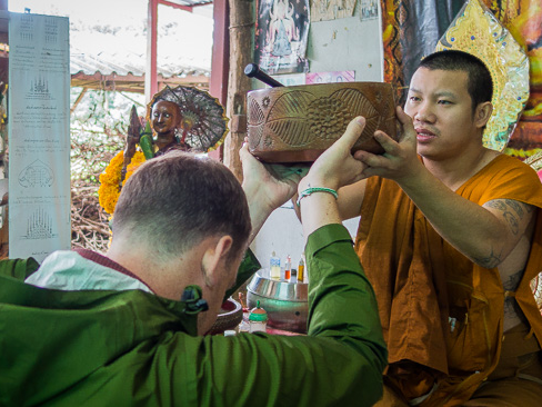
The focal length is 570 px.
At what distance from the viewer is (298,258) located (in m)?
4.24

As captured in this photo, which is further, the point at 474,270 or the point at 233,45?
the point at 233,45

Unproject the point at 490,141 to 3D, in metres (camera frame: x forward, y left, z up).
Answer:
(2.96, -1.14, 0.32)

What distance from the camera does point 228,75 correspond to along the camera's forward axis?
185 inches

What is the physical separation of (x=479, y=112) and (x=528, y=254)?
0.49 m

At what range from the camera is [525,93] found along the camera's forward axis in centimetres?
284

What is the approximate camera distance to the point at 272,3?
429 centimetres

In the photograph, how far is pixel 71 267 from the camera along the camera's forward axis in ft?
3.01

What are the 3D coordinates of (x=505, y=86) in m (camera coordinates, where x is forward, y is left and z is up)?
(2.90, -1.20, 0.60)

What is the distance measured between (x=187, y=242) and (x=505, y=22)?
257 centimetres

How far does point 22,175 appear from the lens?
100 inches

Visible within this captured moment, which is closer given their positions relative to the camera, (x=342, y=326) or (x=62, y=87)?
(x=342, y=326)

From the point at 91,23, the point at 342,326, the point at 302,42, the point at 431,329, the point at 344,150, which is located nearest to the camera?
the point at 342,326

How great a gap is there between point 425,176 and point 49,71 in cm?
182

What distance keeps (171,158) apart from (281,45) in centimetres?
338

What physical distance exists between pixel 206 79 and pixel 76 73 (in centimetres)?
156

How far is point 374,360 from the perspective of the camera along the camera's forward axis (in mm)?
1003

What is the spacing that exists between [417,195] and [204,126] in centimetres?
202

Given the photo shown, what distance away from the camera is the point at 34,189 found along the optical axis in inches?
101

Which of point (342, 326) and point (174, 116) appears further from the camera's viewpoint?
point (174, 116)

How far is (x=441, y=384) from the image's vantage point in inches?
67.3

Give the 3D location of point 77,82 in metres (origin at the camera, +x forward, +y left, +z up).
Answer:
(6.95, 2.32, 1.44)

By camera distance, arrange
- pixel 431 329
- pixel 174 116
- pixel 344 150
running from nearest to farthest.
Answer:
1. pixel 344 150
2. pixel 431 329
3. pixel 174 116
